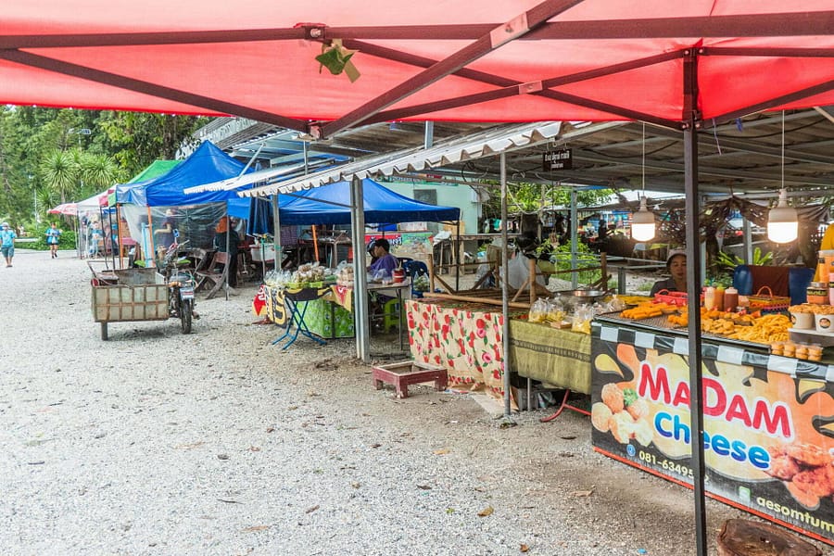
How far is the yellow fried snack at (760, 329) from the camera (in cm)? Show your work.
Edges: (729, 335), (789, 331)
Actual size ≈ 37.3 cm
Size in pixels = √((789 − 729)² + (335 − 331)²) = 60 px
Focal length ≈ 620 px
Depth = focal length × actual size / size in pixels = 620 × 37.3 / 60 = 385.4 cm
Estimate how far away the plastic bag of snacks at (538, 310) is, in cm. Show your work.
Edges: (539, 297), (539, 322)
Actual size ≈ 23.0 cm
Size in pixels = 322 − 297 = 25 px
Depth = focal length × actual size / size in pixels = 620 × 23.0 / 25 = 570.4 cm
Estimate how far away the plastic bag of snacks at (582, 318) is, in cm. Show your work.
Edges: (584, 303), (579, 332)
Actual size ≈ 24.4 cm
Size in pixels = √((584 − 579)² + (332 − 303)²) = 29 px
Depth = focal length × actual size / size in pixels = 620 × 24.4 / 29 = 521.7 cm
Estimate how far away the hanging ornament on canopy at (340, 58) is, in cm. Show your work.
Edges: (323, 43), (356, 80)
Actual size ≈ 16.5 cm
Size in pixels = √((356 − 323)² + (80 − 43)²) = 50 px
Depth = focal length × actual size / size in pixels = 620 × 16.5 / 50 = 204.6 cm
